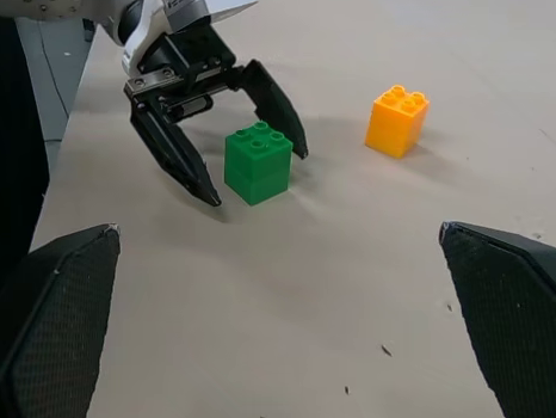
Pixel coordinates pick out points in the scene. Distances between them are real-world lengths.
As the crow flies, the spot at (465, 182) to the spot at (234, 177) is one hundred fifty-six millimetres.
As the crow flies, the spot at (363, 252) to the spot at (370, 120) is one hundred fourteen millimetres.
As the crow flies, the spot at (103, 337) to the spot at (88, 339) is eight millimetres.
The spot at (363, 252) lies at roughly two hundred sixty-six millimetres from the camera.
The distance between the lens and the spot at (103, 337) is eighty-nine millimetres.
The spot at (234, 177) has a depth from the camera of two hundred ninety millimetres.
